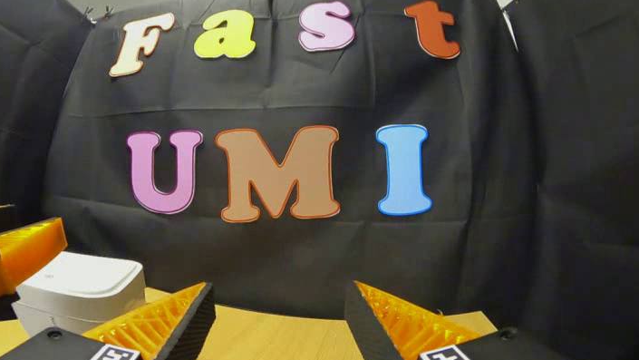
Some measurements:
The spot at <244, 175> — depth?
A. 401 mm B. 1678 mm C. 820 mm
C
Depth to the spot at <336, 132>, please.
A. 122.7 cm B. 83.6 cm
B
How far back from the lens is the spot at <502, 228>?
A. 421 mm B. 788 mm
B
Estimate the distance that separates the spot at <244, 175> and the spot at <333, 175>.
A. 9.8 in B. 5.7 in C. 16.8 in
A
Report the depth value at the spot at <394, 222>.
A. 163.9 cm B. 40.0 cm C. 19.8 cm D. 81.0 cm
D
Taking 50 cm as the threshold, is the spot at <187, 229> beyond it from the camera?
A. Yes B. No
A
